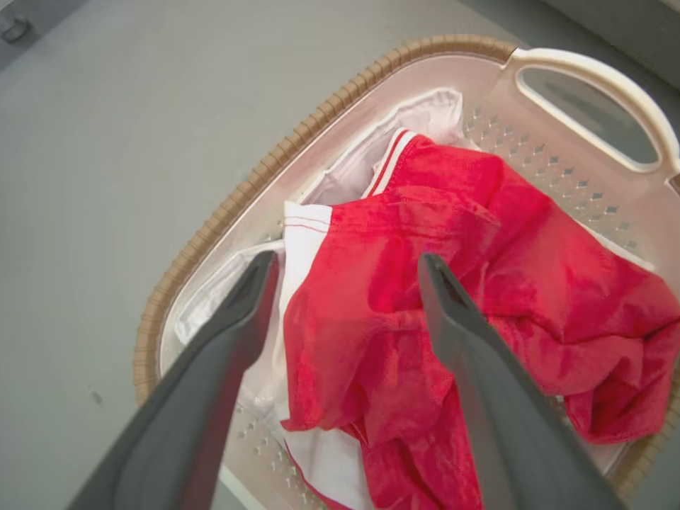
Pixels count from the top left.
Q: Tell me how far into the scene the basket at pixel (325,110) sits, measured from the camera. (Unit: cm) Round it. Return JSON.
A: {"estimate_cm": 20}
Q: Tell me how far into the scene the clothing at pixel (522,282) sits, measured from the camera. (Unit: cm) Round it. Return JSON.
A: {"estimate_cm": 19}
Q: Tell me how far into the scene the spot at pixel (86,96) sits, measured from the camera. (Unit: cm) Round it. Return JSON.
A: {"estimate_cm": 38}
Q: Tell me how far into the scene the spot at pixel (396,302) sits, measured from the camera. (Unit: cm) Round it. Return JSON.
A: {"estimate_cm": 16}
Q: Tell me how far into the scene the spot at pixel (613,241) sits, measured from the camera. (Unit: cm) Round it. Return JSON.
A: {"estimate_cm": 23}
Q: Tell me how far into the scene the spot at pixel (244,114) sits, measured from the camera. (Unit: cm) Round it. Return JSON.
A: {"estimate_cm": 37}
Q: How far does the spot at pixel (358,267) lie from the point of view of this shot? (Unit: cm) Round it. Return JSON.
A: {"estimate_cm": 17}
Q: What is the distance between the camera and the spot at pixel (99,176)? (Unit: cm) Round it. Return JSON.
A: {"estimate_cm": 36}
